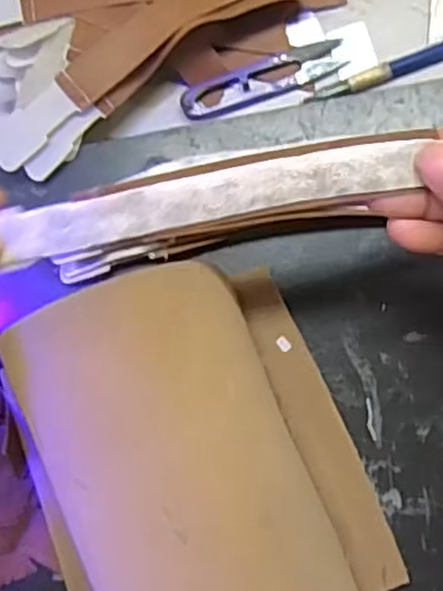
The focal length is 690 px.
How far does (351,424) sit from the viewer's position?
369mm

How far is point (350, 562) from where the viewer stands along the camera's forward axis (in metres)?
0.352

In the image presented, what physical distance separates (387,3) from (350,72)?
0.049m

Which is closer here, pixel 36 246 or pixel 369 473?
pixel 36 246

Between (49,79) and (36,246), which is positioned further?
(49,79)

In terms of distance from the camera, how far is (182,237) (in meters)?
0.368

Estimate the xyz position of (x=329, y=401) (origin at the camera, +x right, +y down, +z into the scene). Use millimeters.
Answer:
(57, 55, 369)

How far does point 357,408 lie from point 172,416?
144 millimetres

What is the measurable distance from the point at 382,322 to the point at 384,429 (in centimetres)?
5.5

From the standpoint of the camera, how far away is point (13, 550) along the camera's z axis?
1.263 feet

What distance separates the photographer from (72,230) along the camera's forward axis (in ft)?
0.900

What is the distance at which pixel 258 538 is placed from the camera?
259 millimetres

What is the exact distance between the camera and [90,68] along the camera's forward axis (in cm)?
38.4

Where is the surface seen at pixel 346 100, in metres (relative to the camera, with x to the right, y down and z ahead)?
(0.070, -0.110, 0.385)

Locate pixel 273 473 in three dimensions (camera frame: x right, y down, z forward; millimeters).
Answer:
(20, 70, 279)

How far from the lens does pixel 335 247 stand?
379 mm

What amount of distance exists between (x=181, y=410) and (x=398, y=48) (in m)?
0.264

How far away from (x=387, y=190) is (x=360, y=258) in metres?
0.102

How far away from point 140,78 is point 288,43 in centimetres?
9.3

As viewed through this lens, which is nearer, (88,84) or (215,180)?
(215,180)

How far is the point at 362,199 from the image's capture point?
0.279 m
